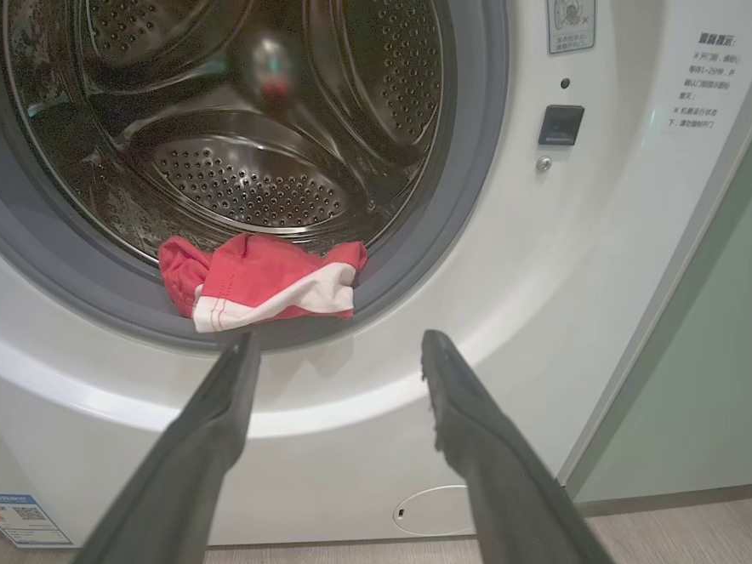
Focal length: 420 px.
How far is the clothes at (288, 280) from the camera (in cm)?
30.7
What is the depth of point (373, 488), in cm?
42.0
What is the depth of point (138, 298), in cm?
30.6
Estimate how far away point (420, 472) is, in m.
0.408
